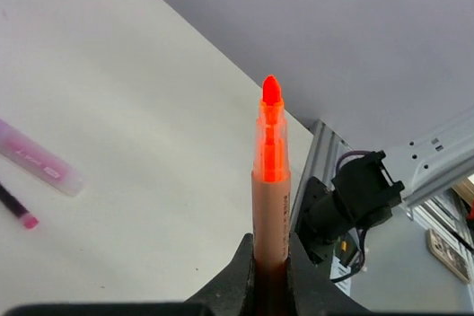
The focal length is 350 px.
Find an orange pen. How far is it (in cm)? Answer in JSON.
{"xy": [271, 171], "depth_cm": 9.5}
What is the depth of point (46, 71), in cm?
38.2
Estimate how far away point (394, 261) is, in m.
0.66
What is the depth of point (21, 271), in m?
0.27
